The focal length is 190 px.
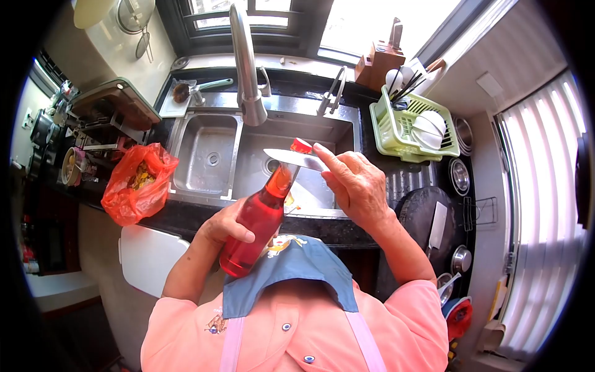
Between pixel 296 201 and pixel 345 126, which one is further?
pixel 296 201

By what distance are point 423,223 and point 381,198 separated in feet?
1.73

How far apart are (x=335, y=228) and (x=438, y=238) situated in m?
0.47

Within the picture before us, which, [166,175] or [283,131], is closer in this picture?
[166,175]

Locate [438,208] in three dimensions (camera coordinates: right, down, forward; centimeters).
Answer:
(59.0, 11.8, 65.5)

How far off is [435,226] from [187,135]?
113.9cm

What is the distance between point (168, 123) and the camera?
0.62 meters

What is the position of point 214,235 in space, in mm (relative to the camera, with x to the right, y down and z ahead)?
(-157, 97, 310)

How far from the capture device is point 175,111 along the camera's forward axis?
24.24 inches

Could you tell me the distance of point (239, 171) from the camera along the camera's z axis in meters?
0.93

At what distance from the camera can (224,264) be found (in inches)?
13.31

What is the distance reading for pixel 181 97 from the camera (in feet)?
1.98

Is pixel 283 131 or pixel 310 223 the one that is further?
pixel 283 131

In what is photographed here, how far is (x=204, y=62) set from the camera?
626 mm

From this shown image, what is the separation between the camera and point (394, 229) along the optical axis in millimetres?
295

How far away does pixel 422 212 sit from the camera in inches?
25.06

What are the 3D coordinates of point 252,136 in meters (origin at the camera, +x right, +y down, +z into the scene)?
(-0.235, -0.215, 0.881)

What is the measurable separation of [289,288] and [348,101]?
0.75 meters

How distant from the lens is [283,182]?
11.02 inches

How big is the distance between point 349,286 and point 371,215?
0.420 feet

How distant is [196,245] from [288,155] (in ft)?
0.83
